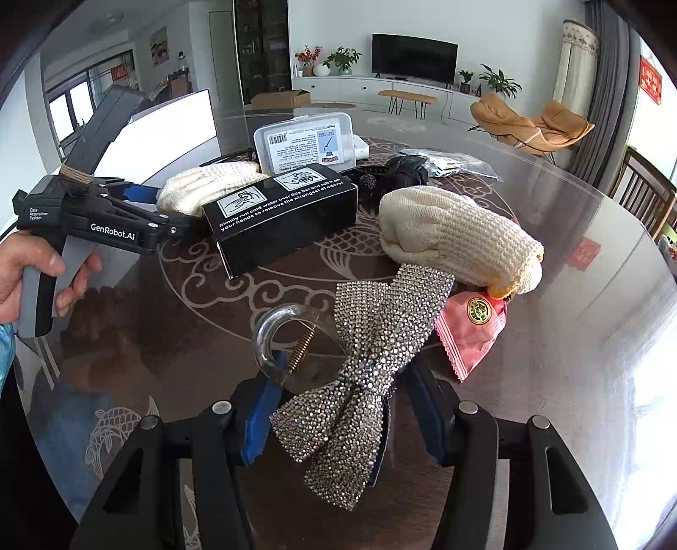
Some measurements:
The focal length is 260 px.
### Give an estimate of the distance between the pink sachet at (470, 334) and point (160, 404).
The distance is about 16.9 centimeters.

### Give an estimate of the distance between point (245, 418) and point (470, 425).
The distance is about 7.0 centimeters.

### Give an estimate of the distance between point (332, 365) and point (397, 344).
The distance is about 4.4 centimeters.

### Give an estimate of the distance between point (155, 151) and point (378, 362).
The distance is about 43.3 centimeters.

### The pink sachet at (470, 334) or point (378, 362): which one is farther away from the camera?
That would be the pink sachet at (470, 334).

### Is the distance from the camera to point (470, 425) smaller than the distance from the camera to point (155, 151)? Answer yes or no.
Yes

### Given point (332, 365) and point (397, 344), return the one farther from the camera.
Point (332, 365) lies farther out.

